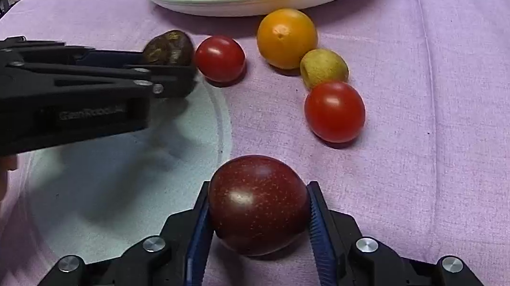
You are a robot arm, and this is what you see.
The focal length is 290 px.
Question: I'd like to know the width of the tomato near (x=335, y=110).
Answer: 2.9 cm

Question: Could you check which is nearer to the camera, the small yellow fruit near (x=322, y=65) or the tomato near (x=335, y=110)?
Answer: the tomato

